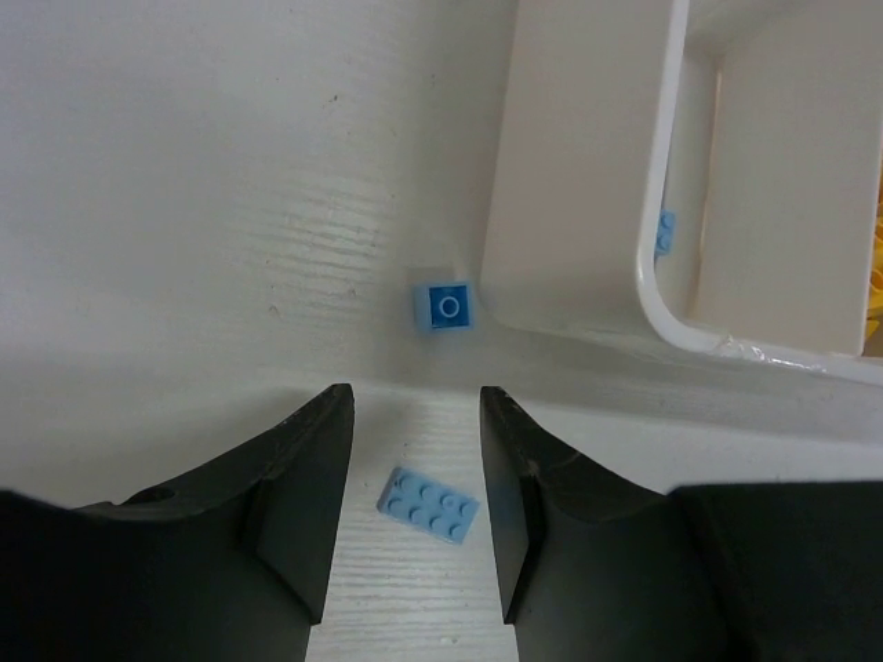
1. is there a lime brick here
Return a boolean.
false
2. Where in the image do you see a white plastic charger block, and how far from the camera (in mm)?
no white plastic charger block in this image
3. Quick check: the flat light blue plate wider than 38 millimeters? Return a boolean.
false
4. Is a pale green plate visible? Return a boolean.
false
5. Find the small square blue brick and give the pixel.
x=446, y=306
